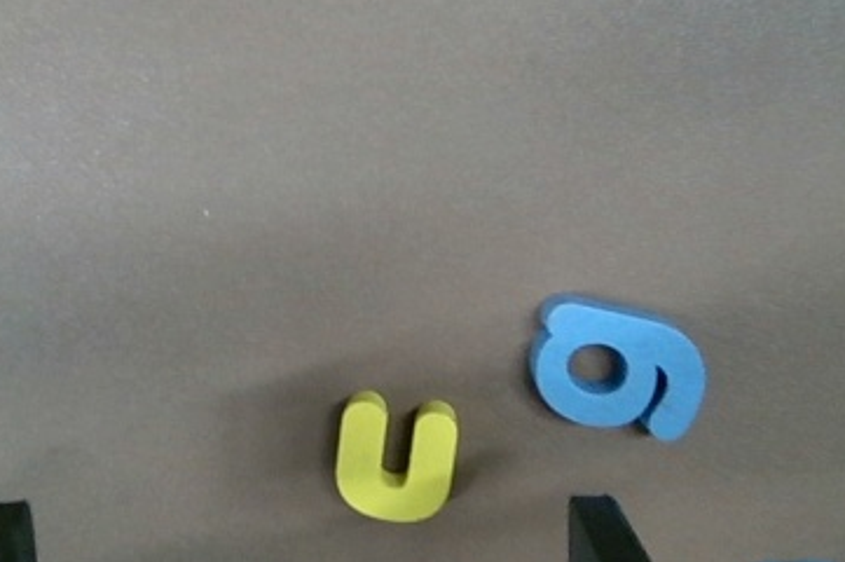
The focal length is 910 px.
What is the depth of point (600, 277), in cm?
18.6
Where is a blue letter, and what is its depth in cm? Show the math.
Position in the image: (621, 366)
Edge pixels: (532, 351), (706, 389)
Size in pixels = sqrt((706 - 532)^2 + (389 - 351)^2) = 178 px
Actual size ≈ 3.5 cm
Distance = focal length * actual size / size in pixels = 910 * 3.5 / 178 = 17.9 cm
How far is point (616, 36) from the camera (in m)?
0.18
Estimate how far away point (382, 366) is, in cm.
19.2
